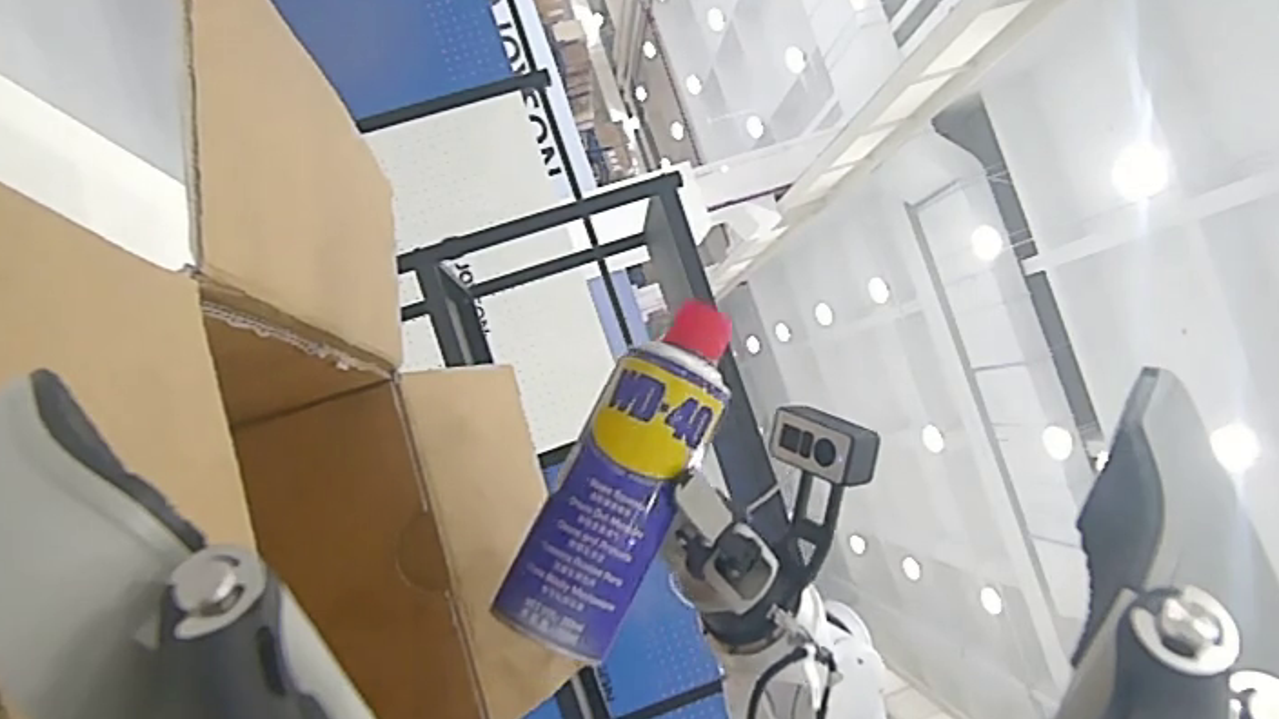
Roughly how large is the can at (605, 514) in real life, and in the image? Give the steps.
Real size ≈ 19.7 cm
Endpoints: (543, 644), (707, 303)
Apparent size = √((707 - 543)² + (644 - 303)²) = 378 px
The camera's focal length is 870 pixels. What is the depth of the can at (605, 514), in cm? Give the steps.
Depth = focal length × real size / apparent size = 870 × 19.7 / 378 = 45.3 cm
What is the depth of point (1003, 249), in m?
6.36
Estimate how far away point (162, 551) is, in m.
0.08
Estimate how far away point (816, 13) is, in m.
6.19
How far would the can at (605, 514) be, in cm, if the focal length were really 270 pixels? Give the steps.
Depth = focal length × real size / apparent size = 270 × 19.7 / 378 = 14.1 cm
